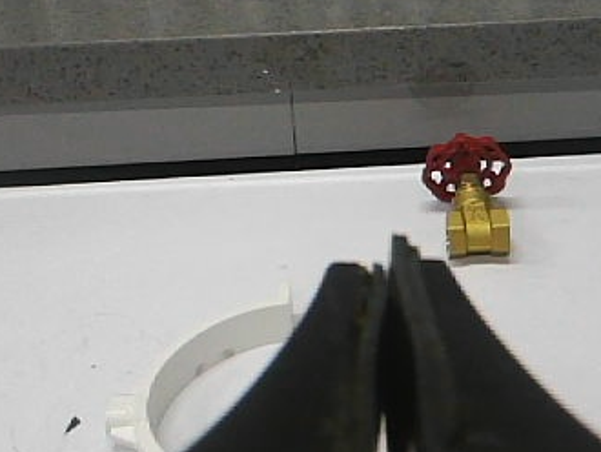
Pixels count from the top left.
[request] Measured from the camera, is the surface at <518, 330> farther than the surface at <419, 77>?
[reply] no
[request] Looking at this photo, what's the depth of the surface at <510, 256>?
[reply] 0.482m
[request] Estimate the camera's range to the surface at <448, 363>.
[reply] 0.092m
